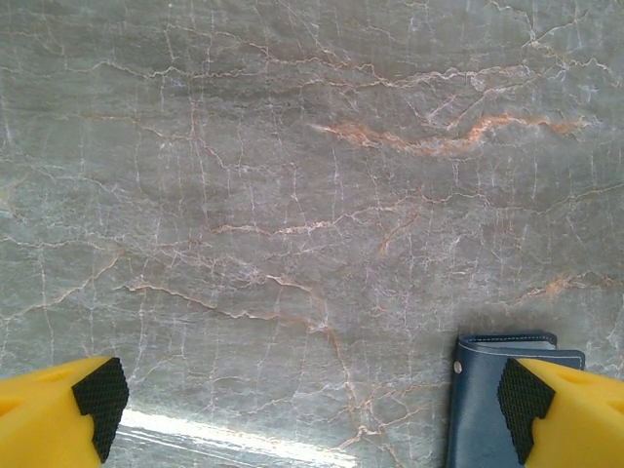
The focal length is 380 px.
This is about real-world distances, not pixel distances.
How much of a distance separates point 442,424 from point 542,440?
168 millimetres

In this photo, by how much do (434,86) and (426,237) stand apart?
3.28 inches

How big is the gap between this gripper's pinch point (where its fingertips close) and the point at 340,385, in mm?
125

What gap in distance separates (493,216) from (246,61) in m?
0.163

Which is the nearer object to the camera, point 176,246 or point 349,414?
point 176,246

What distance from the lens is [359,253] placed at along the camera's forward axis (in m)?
0.205

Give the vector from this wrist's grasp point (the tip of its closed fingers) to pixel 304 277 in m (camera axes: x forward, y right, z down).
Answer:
(0.104, -0.003, -0.013)

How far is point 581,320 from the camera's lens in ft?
0.825

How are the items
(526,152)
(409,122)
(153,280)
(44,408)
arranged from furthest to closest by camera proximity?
(526,152) → (409,122) → (153,280) → (44,408)

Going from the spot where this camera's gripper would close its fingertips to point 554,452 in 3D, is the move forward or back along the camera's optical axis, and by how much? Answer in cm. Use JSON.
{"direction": "back", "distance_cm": 1.9}

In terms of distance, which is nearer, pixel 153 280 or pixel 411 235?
pixel 153 280

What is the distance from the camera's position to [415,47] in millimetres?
205

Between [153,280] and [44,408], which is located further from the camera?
[153,280]

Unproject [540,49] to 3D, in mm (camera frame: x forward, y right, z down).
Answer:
(227, 139, -111)

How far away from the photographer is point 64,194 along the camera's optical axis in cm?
16.5

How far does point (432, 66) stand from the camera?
0.684 feet

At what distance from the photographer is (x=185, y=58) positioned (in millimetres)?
174

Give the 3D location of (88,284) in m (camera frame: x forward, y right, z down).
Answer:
(0.170, -0.098, 0.022)

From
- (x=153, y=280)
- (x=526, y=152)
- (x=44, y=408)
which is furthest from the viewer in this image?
(x=526, y=152)

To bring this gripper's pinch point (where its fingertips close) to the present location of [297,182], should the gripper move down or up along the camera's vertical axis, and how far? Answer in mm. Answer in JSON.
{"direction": "up", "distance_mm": 61}

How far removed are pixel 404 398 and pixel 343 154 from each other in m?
0.142

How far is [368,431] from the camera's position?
0.214 meters

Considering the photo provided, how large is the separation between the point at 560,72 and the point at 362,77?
0.132 m

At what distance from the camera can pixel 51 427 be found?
6.8cm

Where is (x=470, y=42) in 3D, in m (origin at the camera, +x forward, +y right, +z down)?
(0.214, 0.092, -0.108)

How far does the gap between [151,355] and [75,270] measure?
0.052 metres

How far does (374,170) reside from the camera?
8.02 inches
